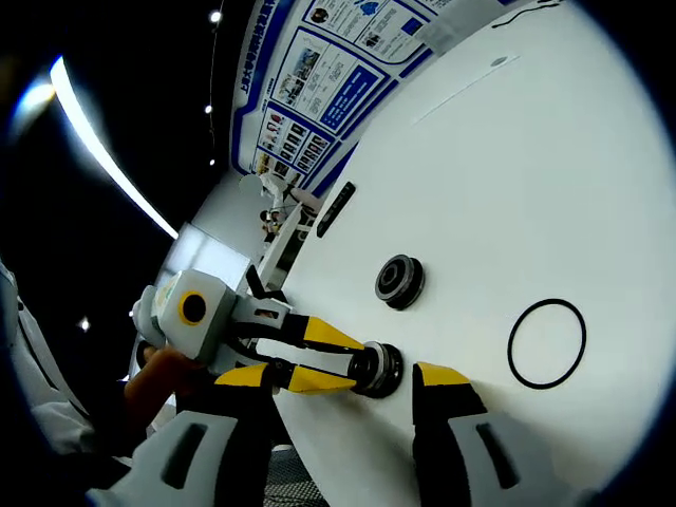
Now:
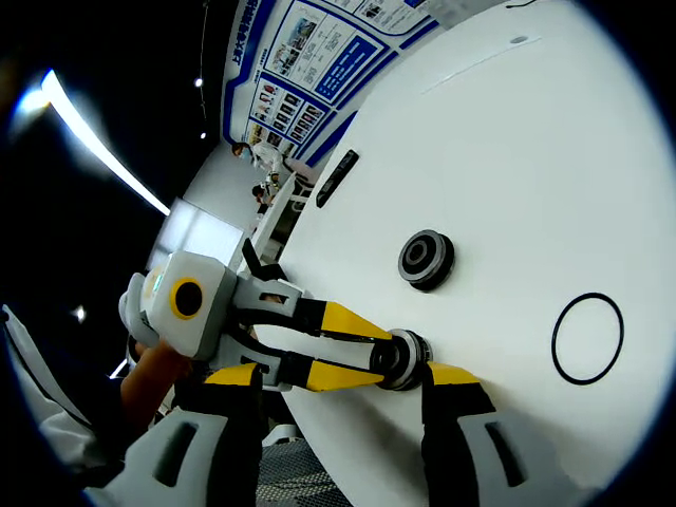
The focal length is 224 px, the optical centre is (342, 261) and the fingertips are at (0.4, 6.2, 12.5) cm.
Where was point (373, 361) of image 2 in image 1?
[350, 369]
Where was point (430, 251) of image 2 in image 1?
[400, 273]
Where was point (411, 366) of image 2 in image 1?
[379, 374]
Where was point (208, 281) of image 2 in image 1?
[211, 295]
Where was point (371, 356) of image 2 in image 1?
[349, 365]
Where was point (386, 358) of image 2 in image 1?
[360, 366]
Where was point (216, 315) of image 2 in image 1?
[216, 324]
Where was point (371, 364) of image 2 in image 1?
[348, 372]
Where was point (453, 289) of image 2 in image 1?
[421, 306]
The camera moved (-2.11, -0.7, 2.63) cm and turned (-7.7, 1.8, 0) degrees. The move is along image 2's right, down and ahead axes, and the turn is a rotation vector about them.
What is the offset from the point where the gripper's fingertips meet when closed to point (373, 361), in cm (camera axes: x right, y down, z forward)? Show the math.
Match in image 1: (350, 369)
Lens distortion: too large to triangulate
Depth by eye ~ 14.1 cm
Right of the camera ~ 2.1 cm
Down from the camera ~ 6.8 cm
From the fingertips = (right, down, depth) - fingertips = (2.1, 6.8, 14.1) - (0.4, 6.2, 12.5) = (1.7, 0.6, 1.6) cm
If I closed now, would that point be between the fingertips? no
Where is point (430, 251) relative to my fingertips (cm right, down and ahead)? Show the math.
Match in image 1: (400, 273)
Lens distortion: too large to triangulate
Depth by eye ~ 14.5 cm
Right of the camera ~ 6.0 cm
Down from the camera ~ -0.7 cm
From the fingertips = (right, down, depth) - fingertips = (6.0, -0.7, 14.5) - (0.4, 6.2, 12.5) = (5.6, -6.9, 2.0) cm
If I closed now, would that point be between the fingertips? no
